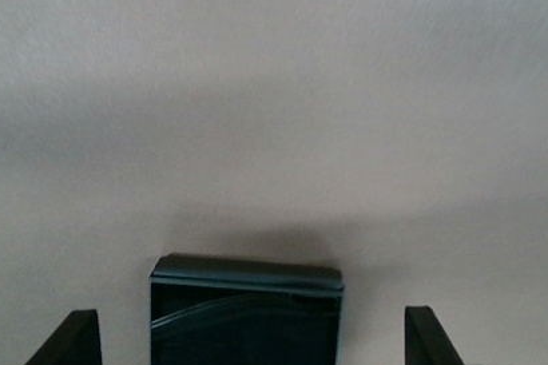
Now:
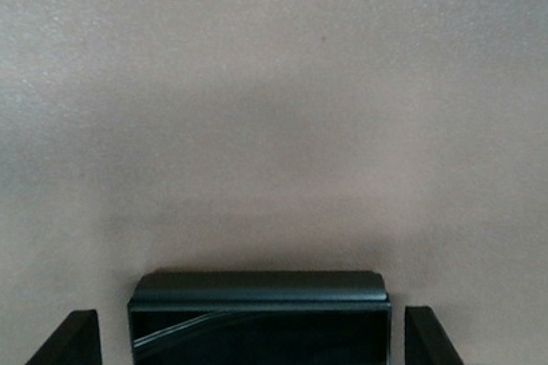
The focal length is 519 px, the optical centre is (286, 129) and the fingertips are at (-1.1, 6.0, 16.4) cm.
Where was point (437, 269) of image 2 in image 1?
[390, 256]
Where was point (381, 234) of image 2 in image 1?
[346, 227]
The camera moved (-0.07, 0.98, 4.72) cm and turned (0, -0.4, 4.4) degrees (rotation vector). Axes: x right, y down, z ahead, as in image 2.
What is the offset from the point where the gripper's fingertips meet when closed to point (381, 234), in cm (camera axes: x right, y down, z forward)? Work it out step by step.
Match in image 1: (346, 227)
Lens distortion: small
Corrected for the turn = (346, 227) rotated by (0, 0.4, -4.4) degrees = (357, 222)
Shift in x = 357 − 381 = -24 px
Pixels from centre = 357 − 286 = 71 px
Depth = (focal length × move right − pixels from centre × move ahead) ÷ shift = (519 × (-0.07) − 71 × 4.72) ÷ (-24) = (-36.33 − 335.12) ÷ (-24) = -371.45 ÷ (-24) = 15.5 cm
Right of the camera = (x − centre x) × depth ÷ focal length = (381 − 286) × 15.5 ÷ 519 = 2.8 cm
Down from the camera = (y − centre y) × depth ÷ focal length = (234 − 129) × 15.5 ÷ 519 = 3.1 cm
From the fingertips = (right, down, depth) − fingertips = (2.8, 3.1, 15.5) − (-1.1, 6.0, 16.4) = (3.9, -2.9, -0.9) cm
Between the fingers? no
